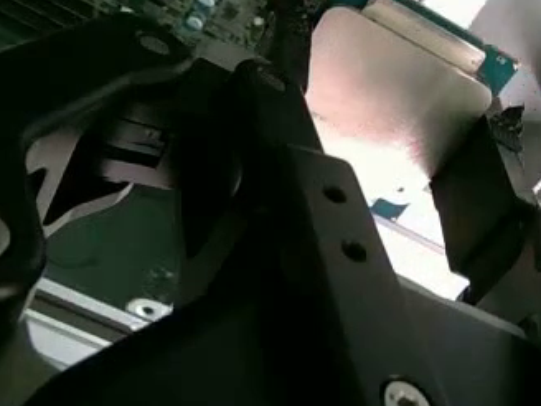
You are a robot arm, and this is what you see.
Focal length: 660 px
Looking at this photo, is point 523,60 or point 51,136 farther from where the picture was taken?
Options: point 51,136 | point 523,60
point 523,60
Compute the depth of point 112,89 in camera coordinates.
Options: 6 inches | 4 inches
4 inches
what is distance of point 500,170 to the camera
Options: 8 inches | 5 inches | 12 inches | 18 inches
5 inches
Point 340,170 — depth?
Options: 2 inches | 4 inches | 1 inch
4 inches
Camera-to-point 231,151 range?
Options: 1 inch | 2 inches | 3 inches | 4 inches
4 inches
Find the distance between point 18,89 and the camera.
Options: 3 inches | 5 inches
3 inches
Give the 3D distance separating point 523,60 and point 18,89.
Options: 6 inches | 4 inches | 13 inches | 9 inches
13 inches
